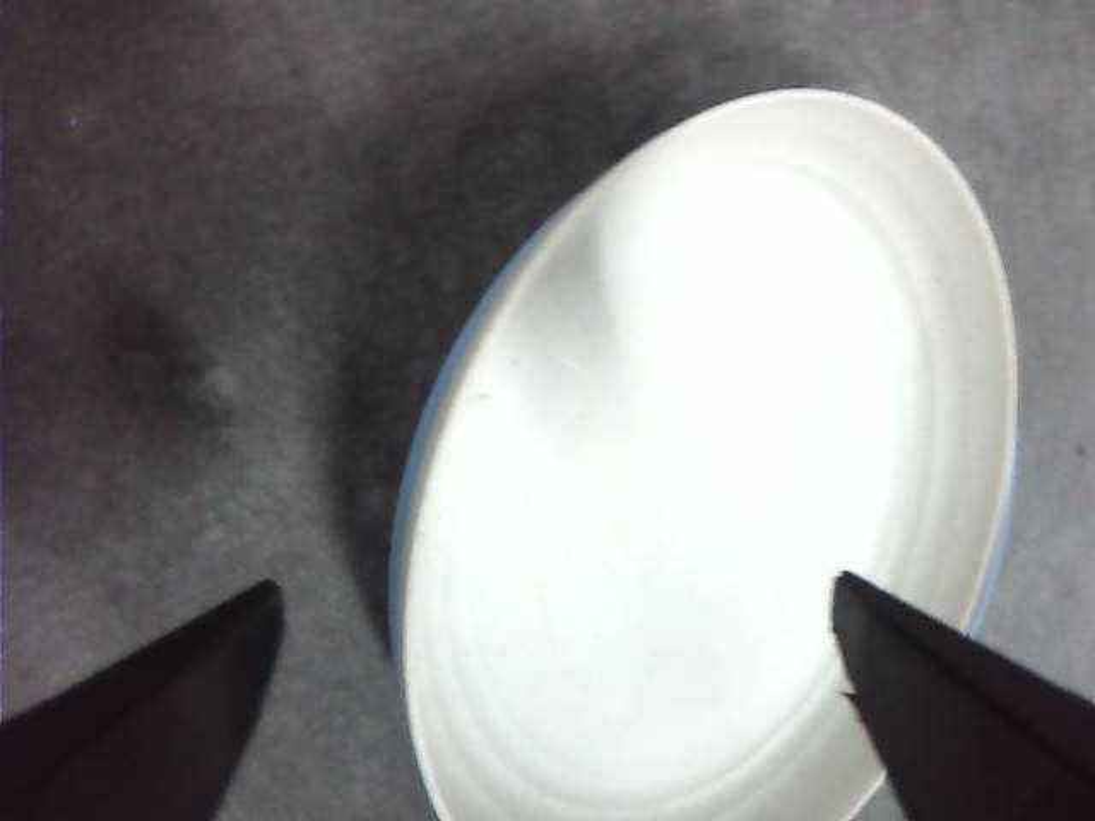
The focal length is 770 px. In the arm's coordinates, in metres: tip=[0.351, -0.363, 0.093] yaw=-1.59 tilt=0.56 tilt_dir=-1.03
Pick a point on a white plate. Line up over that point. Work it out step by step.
White plate: pixel (719, 479)
Spot straight below the gripper: (448, 531)
Error right in the image ≈ 0.080 m
Error up in the image ≈ 0.005 m
Image right, in the arm's axes = (cos(yaw), sin(yaw)) = (cos(-1.59), sin(-1.59)) = (-0.019, -1.000)
Image up, in the arm's axes = (-sin(yaw), cos(yaw)) = (1.000, -0.019)
Move = error right × image right + error up × image up = 0.080 × (-0.019, -1.000) + 0.005 × (1.000, -0.019) = (0.003, -0.080) m
Goal = tip + move = (0.351, -0.363) + (0.003, -0.080) = (0.354, -0.443) m
Distance to move = √(0.003² + (-0.080)²) = 0.080 m
Lined up before moving (within 0.02 m)? 0.080 ≥ 0.02, so no
